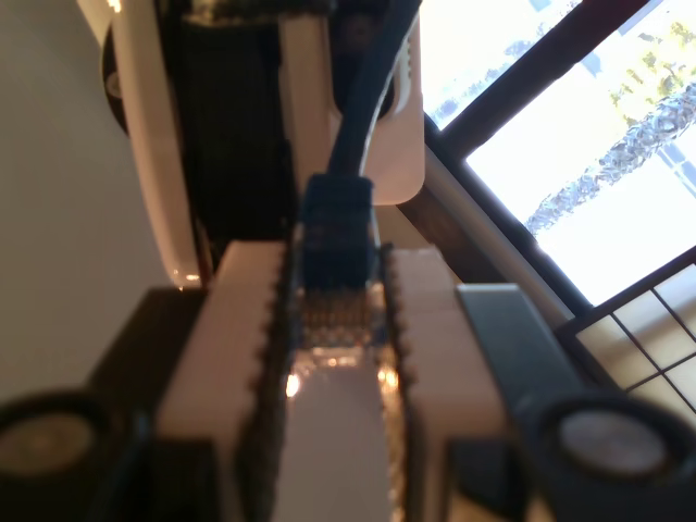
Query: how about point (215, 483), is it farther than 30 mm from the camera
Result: yes
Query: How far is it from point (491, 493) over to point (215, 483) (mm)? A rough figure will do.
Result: 29 mm
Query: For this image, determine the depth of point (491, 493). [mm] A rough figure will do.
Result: 69 mm
